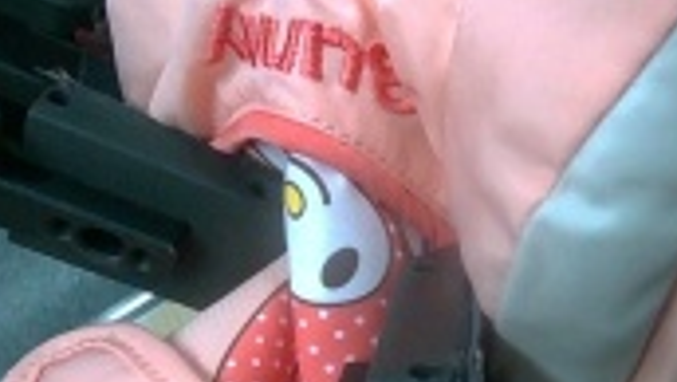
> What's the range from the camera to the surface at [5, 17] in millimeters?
147 millimeters
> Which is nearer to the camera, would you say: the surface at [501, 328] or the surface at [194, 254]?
The surface at [501, 328]
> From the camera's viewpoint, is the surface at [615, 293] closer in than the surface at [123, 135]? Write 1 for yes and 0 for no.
1
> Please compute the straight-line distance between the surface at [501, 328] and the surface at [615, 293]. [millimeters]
13 millimeters
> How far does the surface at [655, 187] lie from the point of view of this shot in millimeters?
68 millimeters
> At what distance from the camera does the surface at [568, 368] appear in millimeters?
79 millimeters
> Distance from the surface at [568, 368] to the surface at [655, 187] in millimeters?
21 millimeters
